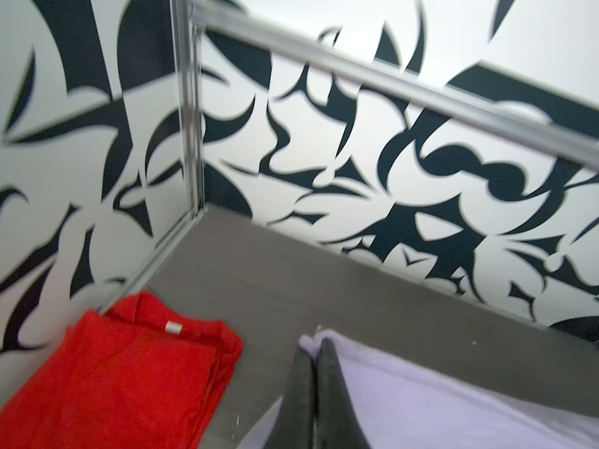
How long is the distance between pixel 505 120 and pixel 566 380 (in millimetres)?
593

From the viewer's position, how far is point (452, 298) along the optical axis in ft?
2.129

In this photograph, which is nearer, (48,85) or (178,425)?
(48,85)

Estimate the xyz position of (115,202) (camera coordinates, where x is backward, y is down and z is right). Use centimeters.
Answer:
(-45.2, -3.7, -31.6)

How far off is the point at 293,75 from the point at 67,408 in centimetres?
57.2

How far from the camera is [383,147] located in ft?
1.662

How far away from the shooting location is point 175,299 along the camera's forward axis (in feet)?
1.622

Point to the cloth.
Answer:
(430, 397)

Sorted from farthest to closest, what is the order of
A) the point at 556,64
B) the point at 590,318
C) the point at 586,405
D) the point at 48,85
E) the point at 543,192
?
the point at 590,318 → the point at 586,405 → the point at 543,192 → the point at 556,64 → the point at 48,85

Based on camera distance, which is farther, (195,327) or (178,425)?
(195,327)

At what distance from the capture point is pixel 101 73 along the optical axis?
348 millimetres

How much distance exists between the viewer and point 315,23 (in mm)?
404

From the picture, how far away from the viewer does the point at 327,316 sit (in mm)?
539

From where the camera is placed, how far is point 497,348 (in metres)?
0.576

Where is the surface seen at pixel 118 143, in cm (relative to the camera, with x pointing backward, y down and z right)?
(-41.4, -12.1, -28.8)

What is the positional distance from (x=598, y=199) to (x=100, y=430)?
0.895 metres

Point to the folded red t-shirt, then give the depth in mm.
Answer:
(119, 381), 371 mm

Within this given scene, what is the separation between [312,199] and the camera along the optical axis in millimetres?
625

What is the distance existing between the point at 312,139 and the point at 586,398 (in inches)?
32.07
